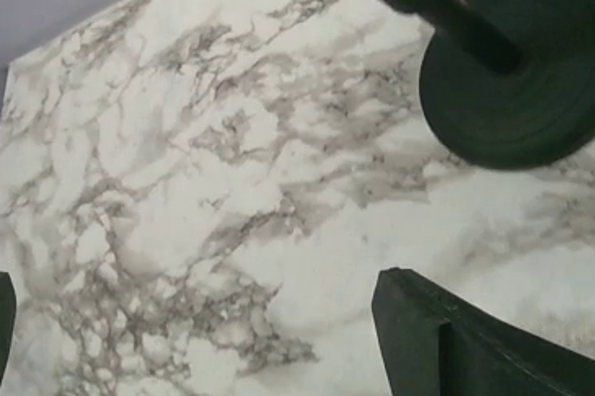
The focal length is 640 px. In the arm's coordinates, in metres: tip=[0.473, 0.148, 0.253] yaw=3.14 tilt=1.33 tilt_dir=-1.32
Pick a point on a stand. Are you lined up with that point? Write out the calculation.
Stand: at (528, 66)
Where the gripper would land if lowered vertically: (563, 354)
Gap right in the picture ≈ 0.018 m, ignoring height (the point only appears left of the landing spot because of the viewpoint)
Gap up in the picture ≈ 0.141 m
Picture right, in the arm's axes = (cos(yaw), sin(yaw)) = (cos(3.14), sin(3.14)) = (-1.000, 0.002)
Picture up, in the arm's axes = (-sin(yaw), cos(yaw)) = (-0.002, -1.000)
Move = gap right * picture right + gap up * picture up = 0.018 * (-1.000, 0.002) + 0.141 * (-0.002, -1.000) = (-0.018, -0.141) m
Target = tip + move = (0.473, 0.148) + (-0.018, -0.141) = (0.455, 0.007) m
Distance to move = sqrt((-0.018)^2 + (-0.141)^2) = 0.142 m
Lined up (within 0.02 m)? 0.142 >= 0.02, so no
